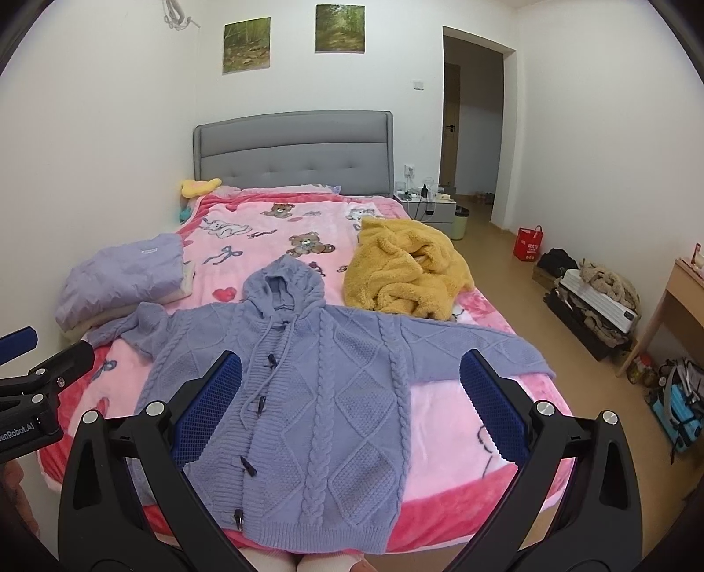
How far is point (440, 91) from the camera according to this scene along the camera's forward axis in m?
1.890

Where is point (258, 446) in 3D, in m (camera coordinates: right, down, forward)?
(-0.168, 0.291, 0.394)

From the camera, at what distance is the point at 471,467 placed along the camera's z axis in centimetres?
36.8

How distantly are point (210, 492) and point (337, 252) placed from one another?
91.6 cm

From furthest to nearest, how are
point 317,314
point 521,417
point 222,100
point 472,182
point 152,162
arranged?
point 472,182
point 222,100
point 152,162
point 317,314
point 521,417

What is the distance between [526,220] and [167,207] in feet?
9.988

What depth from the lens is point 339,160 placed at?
6.236ft

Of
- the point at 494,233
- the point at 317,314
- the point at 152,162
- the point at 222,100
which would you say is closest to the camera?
the point at 317,314

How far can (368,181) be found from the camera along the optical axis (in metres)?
2.020

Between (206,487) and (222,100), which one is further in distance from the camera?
(222,100)

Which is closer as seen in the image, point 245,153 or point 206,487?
point 206,487

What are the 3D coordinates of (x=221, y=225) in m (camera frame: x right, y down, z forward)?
(-0.640, -0.282, 1.188)

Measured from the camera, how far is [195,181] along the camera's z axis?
1.632 meters

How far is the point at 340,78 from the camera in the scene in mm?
1701

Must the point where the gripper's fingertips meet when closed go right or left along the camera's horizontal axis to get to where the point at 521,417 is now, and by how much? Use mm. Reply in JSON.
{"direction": "right", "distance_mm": 53}

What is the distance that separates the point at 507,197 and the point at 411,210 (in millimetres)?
1436

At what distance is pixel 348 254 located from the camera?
106.8cm

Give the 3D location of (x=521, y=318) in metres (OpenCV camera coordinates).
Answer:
(1.001, 0.214, 1.366)

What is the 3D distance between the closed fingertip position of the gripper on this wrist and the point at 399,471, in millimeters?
376

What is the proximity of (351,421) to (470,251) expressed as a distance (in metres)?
1.998

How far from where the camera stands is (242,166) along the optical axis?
5.695ft

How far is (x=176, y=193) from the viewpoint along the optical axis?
52.77 inches

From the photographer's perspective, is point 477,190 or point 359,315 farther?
point 477,190

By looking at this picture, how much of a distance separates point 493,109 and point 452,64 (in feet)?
3.147

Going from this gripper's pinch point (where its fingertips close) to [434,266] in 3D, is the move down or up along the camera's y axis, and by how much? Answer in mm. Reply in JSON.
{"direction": "up", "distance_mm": 85}

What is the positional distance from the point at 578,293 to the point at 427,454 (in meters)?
1.477

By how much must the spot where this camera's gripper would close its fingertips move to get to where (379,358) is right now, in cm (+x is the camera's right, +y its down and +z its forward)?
(5.9, 13.2, 45.2)
